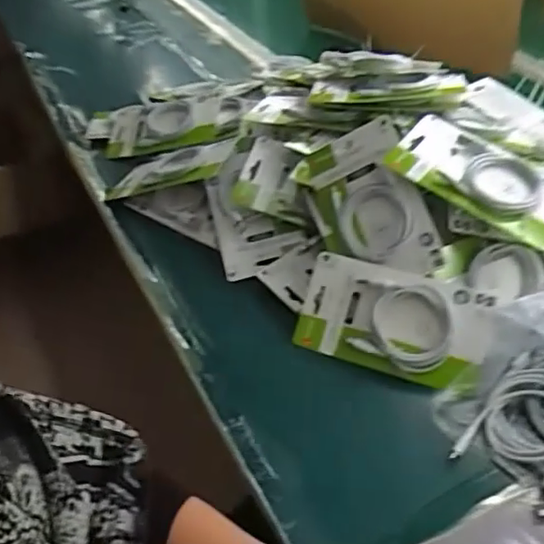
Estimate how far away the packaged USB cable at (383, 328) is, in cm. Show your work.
Edges: (306, 290), (488, 346)
Actual size ≈ 18.7 cm
Size in the image = √((488 - 306)² + (346 - 290)²) = 190 px
Focal length ≈ 600 px
Depth = focal length × actual size / size in the image = 600 × 18.7 / 190 = 59.1 cm
